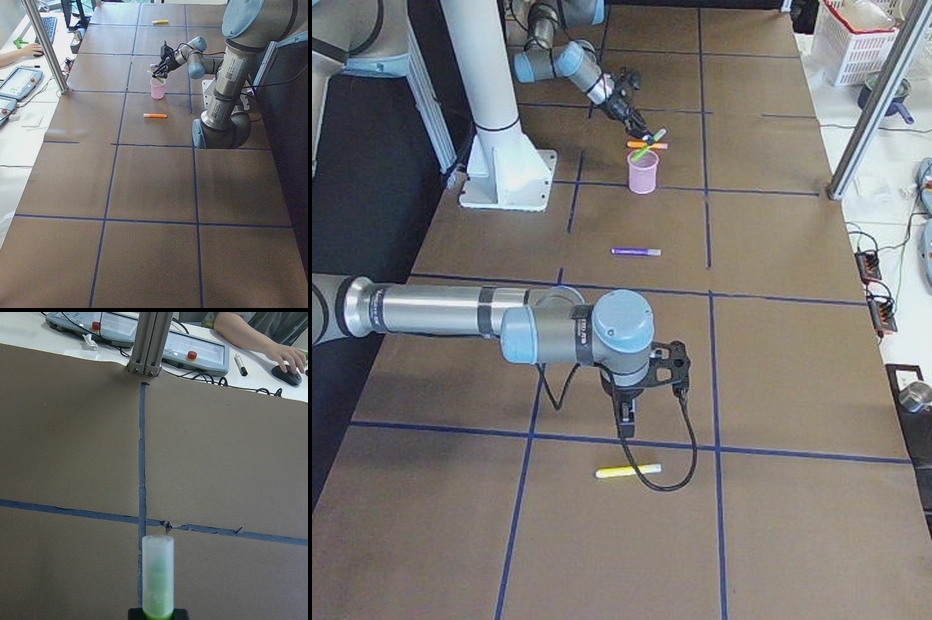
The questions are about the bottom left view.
In three-dimensional space, how far apart are pixel (97, 476) and the metal post near (145, 344)? (in cm) Number only.

31.8

Along the optical axis, what's the offset from pixel (27, 577) to pixel (97, 476)? (in cm) Number only.

11.8

Can you tell how far the metal post near (145, 344) is from the camera? (in cm) Number only.

59.3

depth of pixel (189, 376) relative to pixel (68, 432), how much more
(in cm) Number only.

45.6

Distance of pixel (115, 561) from the lens? (in cm) Number only.

33.3

Is pixel (5, 572) or pixel (82, 541) the nearer one?

pixel (5, 572)

Checking: how far is pixel (115, 561) from pixel (189, 376)? (in cm) Number only.

71.8

